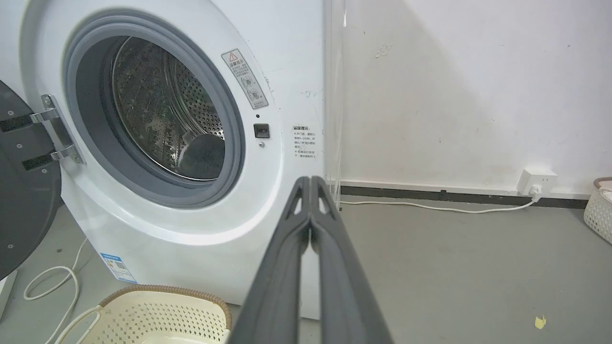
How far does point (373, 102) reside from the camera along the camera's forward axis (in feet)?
2.599

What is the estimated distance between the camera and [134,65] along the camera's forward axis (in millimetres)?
461

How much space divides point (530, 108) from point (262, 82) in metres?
0.856

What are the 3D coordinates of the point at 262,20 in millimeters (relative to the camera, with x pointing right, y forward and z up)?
(-47, 259, 167)

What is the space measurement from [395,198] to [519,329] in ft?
1.682

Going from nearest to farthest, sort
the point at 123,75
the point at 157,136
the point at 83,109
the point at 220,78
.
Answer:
the point at 220,78, the point at 83,109, the point at 123,75, the point at 157,136

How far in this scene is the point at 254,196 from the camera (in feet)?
1.347

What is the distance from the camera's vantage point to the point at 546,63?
0.636 m

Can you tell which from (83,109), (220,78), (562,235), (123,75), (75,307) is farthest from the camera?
(562,235)

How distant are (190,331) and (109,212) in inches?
12.85

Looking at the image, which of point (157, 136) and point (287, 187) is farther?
point (157, 136)

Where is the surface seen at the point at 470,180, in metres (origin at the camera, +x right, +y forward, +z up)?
(0.602, 0.838, -0.039)

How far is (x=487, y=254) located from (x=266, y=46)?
32.29 inches

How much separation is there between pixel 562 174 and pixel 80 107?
1348 mm

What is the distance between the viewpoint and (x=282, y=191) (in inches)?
14.43

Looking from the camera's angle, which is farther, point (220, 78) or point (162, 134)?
point (162, 134)

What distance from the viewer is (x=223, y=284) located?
0.540 meters

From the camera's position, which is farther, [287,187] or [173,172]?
[173,172]

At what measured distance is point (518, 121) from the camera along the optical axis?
721 mm

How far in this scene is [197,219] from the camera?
47.6 cm

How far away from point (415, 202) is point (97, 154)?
0.961m

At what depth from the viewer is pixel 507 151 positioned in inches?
30.26

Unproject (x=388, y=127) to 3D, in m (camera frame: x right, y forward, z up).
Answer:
(0.294, 0.818, 0.147)
